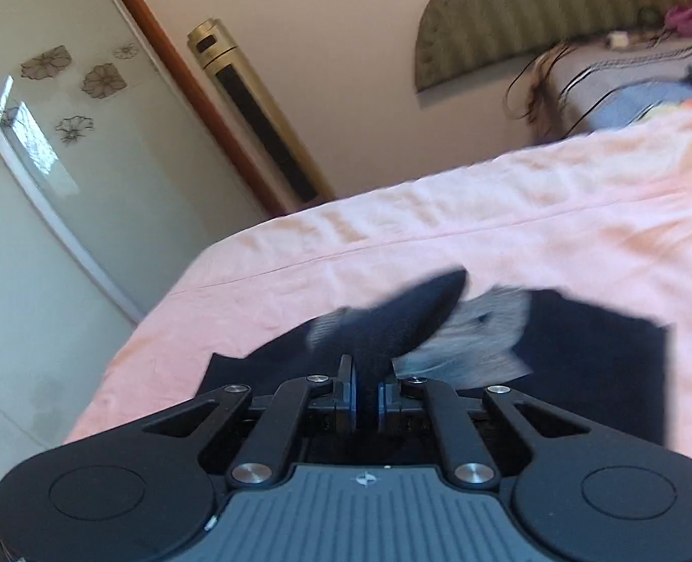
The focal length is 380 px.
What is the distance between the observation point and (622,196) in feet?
0.891

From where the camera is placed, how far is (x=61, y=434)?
0.655 meters

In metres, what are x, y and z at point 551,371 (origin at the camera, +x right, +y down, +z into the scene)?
(0.129, 0.058, 0.207)

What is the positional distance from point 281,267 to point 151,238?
717 mm

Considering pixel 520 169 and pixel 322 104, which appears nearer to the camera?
pixel 520 169

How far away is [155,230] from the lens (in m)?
1.049

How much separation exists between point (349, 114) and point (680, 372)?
1.182 m

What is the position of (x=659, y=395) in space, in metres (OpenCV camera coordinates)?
(0.171, 0.065, 0.146)

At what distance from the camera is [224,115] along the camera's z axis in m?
1.280

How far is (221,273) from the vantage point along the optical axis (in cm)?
63.5

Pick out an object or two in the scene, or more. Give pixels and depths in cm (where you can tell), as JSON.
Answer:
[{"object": "grey cloth", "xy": [476, 336], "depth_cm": 26.3}, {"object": "wardrobe door", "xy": [39, 163]}, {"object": "tall gold air conditioner", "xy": [263, 123], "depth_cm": 103.1}, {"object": "blue sock", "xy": [405, 321]}, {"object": "navy garment", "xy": [603, 371], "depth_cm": 18.3}]

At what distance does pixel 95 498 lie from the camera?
4.3 cm

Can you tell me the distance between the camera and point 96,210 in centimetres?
86.9

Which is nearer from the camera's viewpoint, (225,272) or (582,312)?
(582,312)

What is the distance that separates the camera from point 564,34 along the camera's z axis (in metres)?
0.754

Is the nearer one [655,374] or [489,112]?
[655,374]

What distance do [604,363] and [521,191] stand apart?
239mm

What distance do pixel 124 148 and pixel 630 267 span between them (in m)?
1.248
